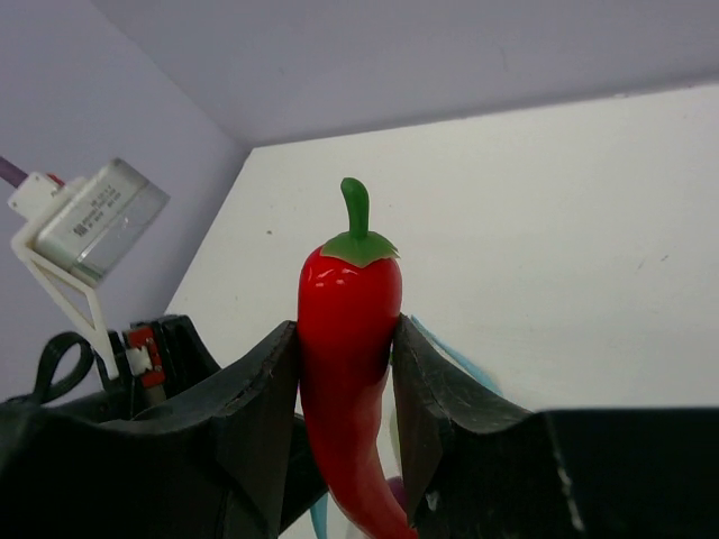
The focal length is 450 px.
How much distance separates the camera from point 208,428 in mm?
64

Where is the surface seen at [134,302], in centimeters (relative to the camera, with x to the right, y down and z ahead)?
(-36.3, 4.8, 70.4)

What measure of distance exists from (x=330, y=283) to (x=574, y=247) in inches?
13.90

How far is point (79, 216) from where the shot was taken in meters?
0.147

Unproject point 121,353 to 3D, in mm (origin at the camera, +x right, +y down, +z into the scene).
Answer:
(-80, 27, 148)

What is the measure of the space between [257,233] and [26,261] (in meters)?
0.547

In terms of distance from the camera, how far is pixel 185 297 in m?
0.697

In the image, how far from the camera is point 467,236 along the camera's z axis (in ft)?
1.558

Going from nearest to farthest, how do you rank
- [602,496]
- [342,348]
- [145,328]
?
[602,496] < [342,348] < [145,328]

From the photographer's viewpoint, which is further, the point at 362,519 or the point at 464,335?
the point at 464,335

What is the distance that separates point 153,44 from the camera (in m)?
0.669

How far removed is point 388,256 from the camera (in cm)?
12.7

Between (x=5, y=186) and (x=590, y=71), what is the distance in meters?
0.722

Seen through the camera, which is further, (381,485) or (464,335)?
(464,335)

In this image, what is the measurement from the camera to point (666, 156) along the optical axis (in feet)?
1.327

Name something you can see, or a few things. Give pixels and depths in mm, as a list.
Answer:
- red chili [348, 303]: 120 mm

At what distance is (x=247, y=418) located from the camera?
80mm

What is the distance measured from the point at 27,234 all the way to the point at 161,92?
689 millimetres
